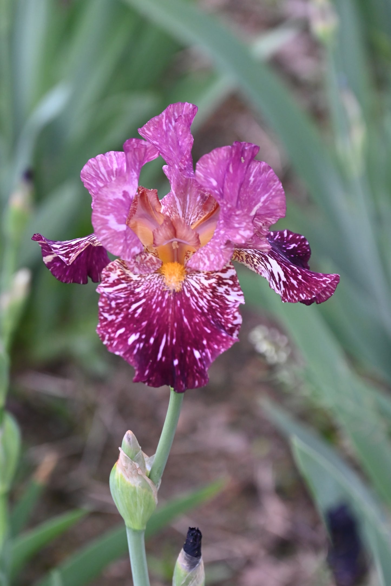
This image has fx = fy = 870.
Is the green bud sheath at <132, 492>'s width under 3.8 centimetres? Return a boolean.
True

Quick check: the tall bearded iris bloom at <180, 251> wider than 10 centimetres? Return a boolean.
True

